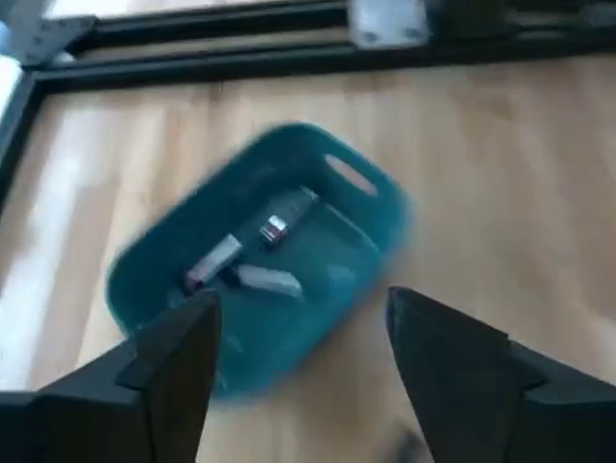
Is the gripper to the left of the teal bin near (269, 257) in the image?
Answer: no
Robot self-check: advance 90 millimetres in gripper direction; still short of the teal bin near (269, 257)?
Answer: yes
